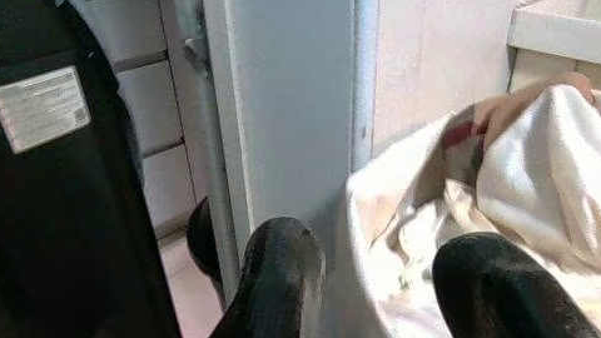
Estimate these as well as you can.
1. What width must the gripper clear to close on the matt paper label?
64 millimeters
2. what is distance of the matt paper label to the camera
371 millimeters
